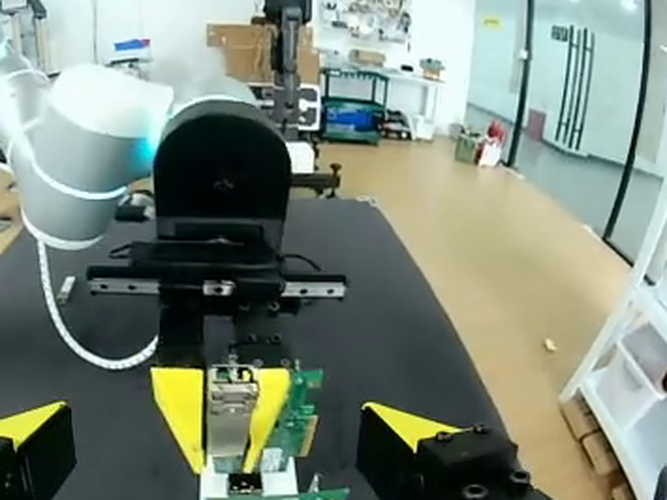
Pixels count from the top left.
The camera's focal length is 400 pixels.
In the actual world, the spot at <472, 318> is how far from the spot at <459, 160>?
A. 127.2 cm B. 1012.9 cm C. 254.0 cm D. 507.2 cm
C. 254.0 cm
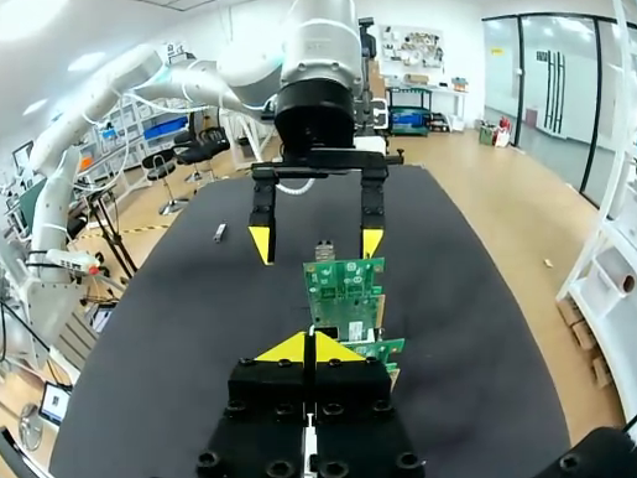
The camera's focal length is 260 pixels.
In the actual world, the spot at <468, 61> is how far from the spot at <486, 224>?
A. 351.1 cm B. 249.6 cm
A. 351.1 cm
